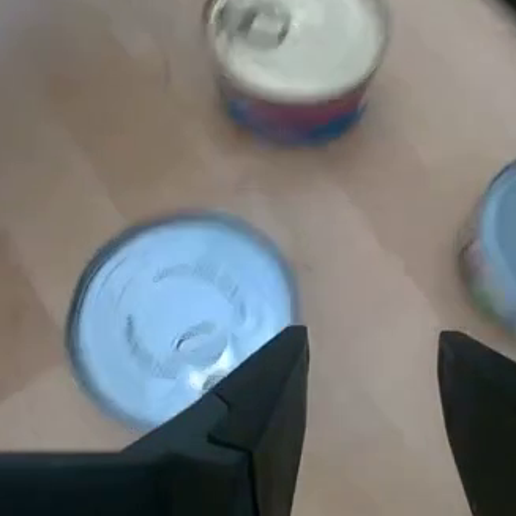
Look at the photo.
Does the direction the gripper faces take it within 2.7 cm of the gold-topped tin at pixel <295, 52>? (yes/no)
No
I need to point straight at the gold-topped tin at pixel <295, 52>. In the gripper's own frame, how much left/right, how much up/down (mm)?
It's 26 mm left and 62 mm up in the gripper's frame.
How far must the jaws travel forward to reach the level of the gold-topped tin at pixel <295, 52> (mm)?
148 mm from the fingertips.
